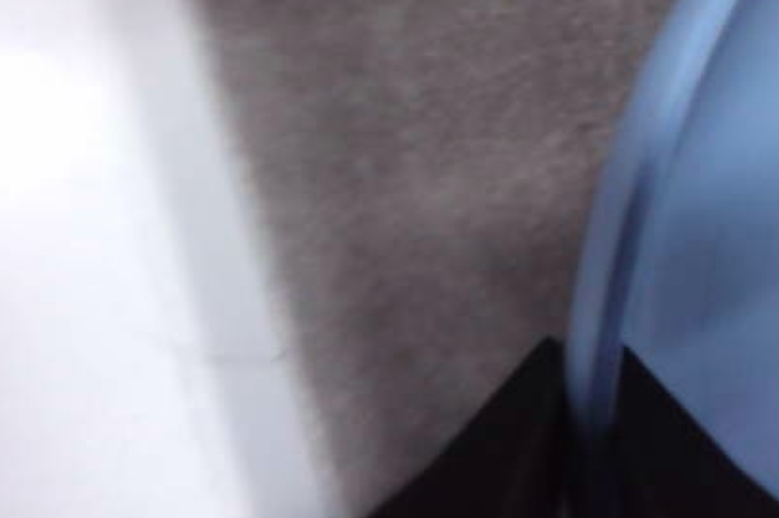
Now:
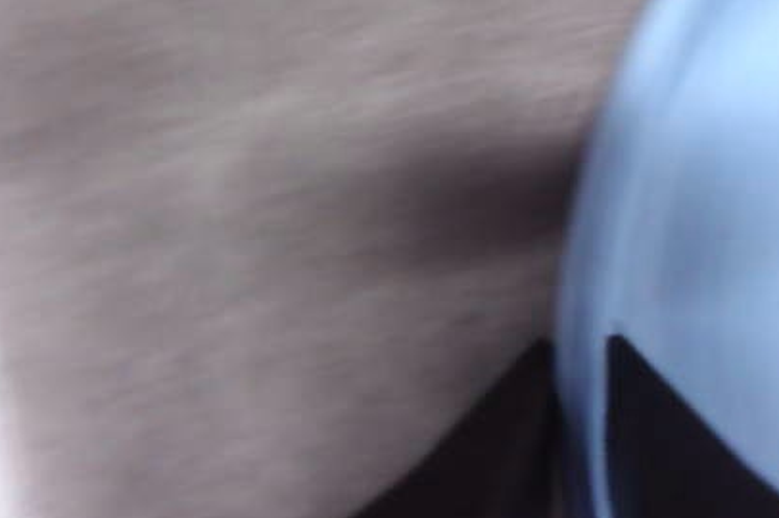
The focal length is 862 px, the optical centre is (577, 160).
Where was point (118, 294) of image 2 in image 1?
[328, 106]
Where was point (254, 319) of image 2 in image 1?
[424, 121]
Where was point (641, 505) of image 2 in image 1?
on the gripper
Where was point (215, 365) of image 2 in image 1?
[402, 156]
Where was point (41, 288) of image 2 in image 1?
[277, 104]
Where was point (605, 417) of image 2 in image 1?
on the gripper
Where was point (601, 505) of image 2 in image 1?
on the gripper
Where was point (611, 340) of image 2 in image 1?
on the gripper
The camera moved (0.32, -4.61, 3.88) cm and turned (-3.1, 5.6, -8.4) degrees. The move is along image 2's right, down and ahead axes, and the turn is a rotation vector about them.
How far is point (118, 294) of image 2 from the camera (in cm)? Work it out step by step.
In image 1: (328, 106)
Lens distortion: small
With the camera's turn undone = (328, 106) rotated by (3.1, -5.6, 8.4) degrees = (247, 13)
Shift in y = 13 − 294 = -281 px
Pixels from centre = 13 − 160 = -147 px
Depth = (focal length × move down − pixels from centre × move ahead) / shift = (862 × (-4.61) − (-147) × 3.88) / (-281) = (-3973.82 − (-570.36)) / (-281) = -3403.46 / (-281) = 12.1 cm
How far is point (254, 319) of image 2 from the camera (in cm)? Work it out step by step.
In image 1: (424, 121)
Lens distortion: small
With the camera's turn undone = (424, 121) rotated by (3.1, -5.6, 8.4) degrees = (346, 44)
Shift in y = 44 − 319 = -275 px
Pixels from centre = 44 − 160 = -116 px
Depth = (focal length × move down − pixels from centre × move ahead) / shift = (862 × (-4.61) − (-116) × 3.88) / (-275) = (-3973.82 − (-450.08)) / (-275) = -3523.74 / (-275) = 12.8 cm
